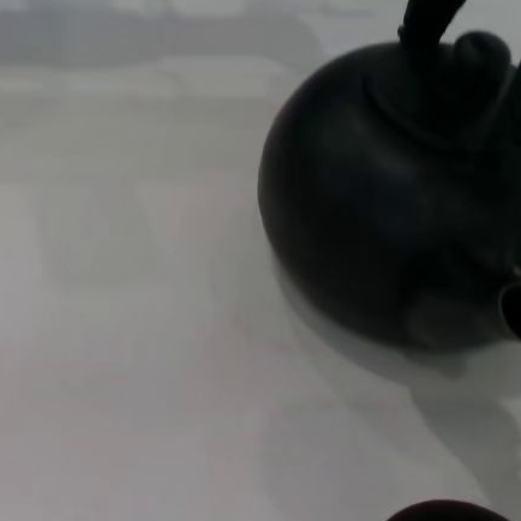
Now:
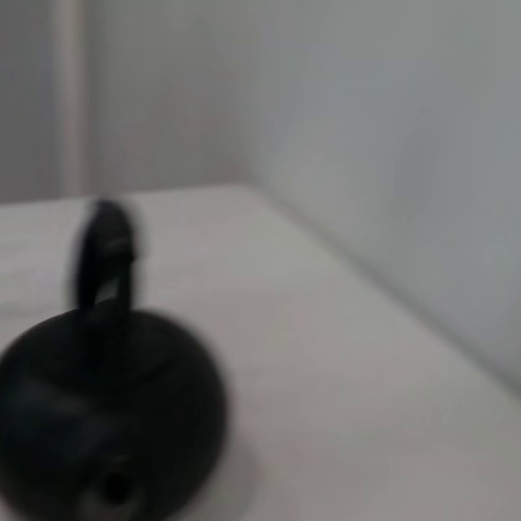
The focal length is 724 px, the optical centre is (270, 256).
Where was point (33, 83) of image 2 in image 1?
out of view
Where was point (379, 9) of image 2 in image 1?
out of view
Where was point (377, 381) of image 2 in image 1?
out of view
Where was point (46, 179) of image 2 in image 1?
out of view
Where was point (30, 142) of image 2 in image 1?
out of view
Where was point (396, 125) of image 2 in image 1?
out of view
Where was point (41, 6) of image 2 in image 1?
out of view
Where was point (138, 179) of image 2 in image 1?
out of view
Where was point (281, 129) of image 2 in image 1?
out of view
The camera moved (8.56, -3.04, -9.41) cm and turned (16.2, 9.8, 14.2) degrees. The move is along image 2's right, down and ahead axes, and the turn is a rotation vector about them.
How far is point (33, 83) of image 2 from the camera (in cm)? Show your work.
In image 1: out of view, so can't triangulate
Depth by eye: about 116.4 cm
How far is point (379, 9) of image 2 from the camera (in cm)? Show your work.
In image 1: out of view, so can't triangulate
Depth by eye: about 56.1 cm
